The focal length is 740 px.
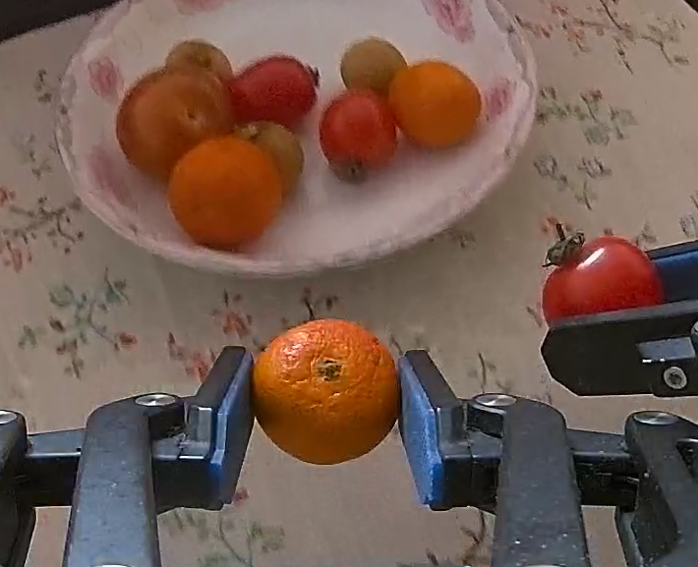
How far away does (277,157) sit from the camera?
0.802 feet

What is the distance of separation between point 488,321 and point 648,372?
0.343 feet

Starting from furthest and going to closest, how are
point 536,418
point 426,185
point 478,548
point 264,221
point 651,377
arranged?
point 426,185
point 264,221
point 478,548
point 651,377
point 536,418

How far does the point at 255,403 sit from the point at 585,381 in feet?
0.231

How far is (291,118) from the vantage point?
266mm

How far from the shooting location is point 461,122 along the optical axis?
255 mm

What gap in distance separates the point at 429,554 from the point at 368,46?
18.4 centimetres

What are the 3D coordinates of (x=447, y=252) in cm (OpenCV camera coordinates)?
(3.4, -1.1, 25.5)

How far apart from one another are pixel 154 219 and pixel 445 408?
0.153 m

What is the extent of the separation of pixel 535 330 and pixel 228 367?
0.130 m

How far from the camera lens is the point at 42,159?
284mm

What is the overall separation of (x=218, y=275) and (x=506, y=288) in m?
0.099

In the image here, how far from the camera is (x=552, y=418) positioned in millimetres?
104

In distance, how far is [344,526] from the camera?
0.205 m

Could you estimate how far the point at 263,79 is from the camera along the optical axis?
0.854ft

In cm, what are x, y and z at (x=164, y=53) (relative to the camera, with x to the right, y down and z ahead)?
(-7.9, -9.8, 29.8)

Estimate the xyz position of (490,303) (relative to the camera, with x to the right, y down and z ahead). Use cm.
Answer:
(4.7, 0.7, 24.4)

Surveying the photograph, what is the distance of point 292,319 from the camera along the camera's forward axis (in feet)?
0.797

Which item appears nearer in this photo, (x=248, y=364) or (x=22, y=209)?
(x=248, y=364)

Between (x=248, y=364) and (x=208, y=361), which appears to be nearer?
(x=248, y=364)

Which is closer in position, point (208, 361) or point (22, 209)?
point (208, 361)

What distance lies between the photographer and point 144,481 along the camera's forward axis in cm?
8.6

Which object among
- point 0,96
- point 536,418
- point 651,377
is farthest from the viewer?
point 0,96
